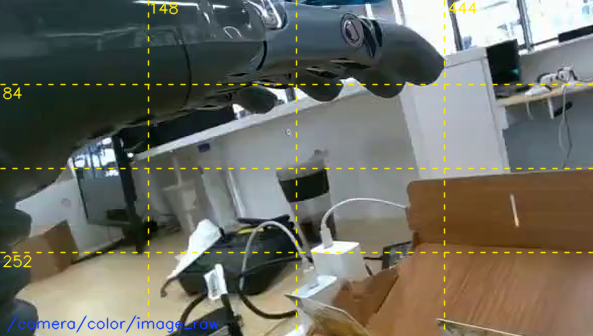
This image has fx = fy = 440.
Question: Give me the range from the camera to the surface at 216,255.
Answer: 73.8 centimeters.

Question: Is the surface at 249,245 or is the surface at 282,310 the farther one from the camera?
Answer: The surface at 249,245.

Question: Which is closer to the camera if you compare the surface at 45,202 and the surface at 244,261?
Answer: The surface at 244,261.

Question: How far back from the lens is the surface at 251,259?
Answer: 67.4 centimeters.

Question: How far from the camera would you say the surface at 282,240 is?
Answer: 69.2 centimeters.

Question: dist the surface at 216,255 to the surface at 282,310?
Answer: 22.1 centimeters.

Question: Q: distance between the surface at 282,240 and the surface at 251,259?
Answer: 5.7 centimeters.

